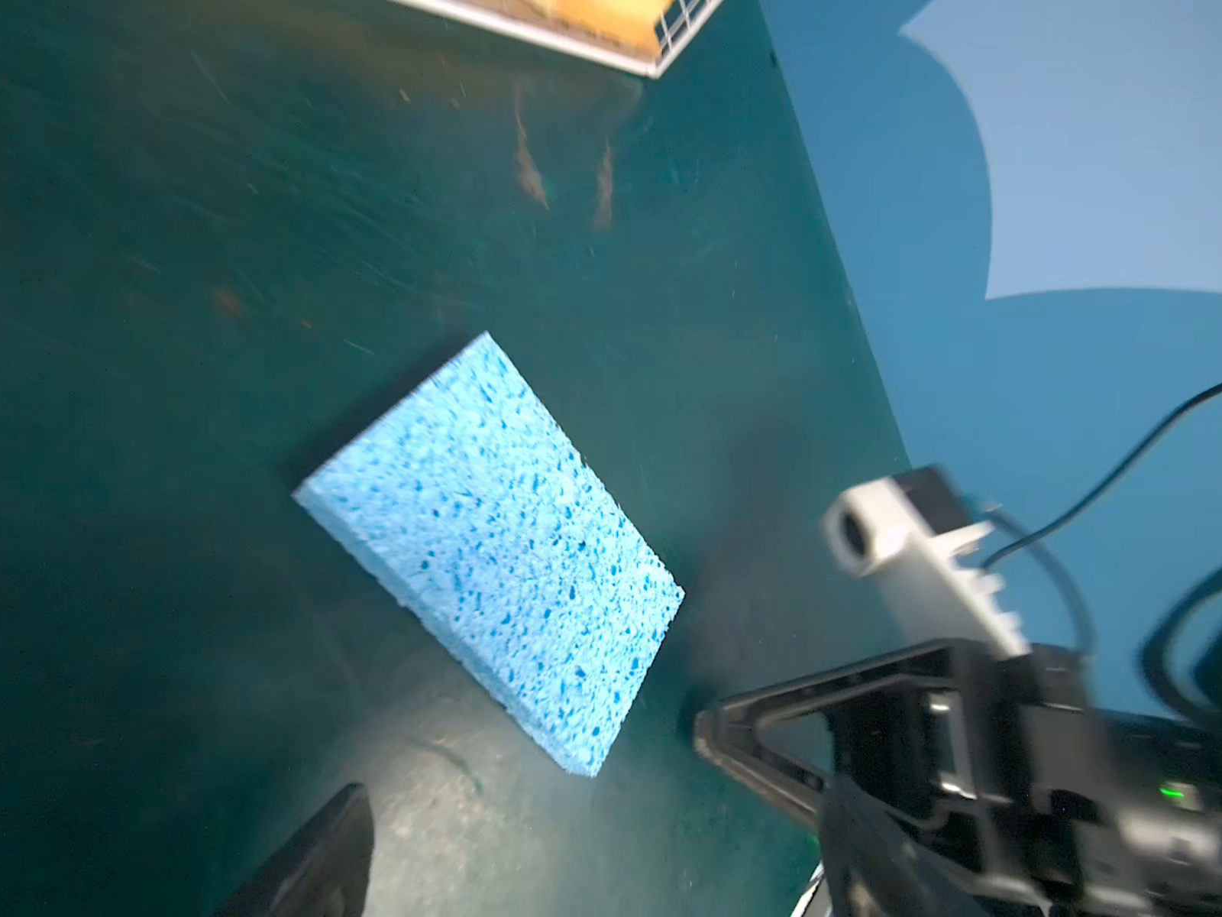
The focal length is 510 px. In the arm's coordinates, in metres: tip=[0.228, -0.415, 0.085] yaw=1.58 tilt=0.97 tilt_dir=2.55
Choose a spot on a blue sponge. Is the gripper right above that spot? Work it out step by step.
Blue sponge: pixel (461, 498)
Spot straight below the gripper: (430, 750)
Error right in the picture ≈ -0.001 m
Error up in the picture ≈ 0.066 m
Picture right, in the arm's axes = (cos(yaw), sin(yaw)) = (cos(1.58), sin(1.58)) = (-0.009, 1.000)
Picture up, in the arm's axes = (-sin(yaw), cos(yaw)) = (-1.000, -0.009)
Move = error right * picture right + error up * picture up = -0.001 * (-0.009, 1.000) + 0.066 * (-1.000, -0.009) = (-0.066, -0.002) m
Goal = tip + move = (0.228, -0.415) + (-0.066, -0.002) = (0.162, -0.417) m
Distance to move = sqrt((-0.066)^2 + (-0.002)^2) = 0.066 m
Lined up (within 0.02 m)? 0.066 >= 0.02, so no
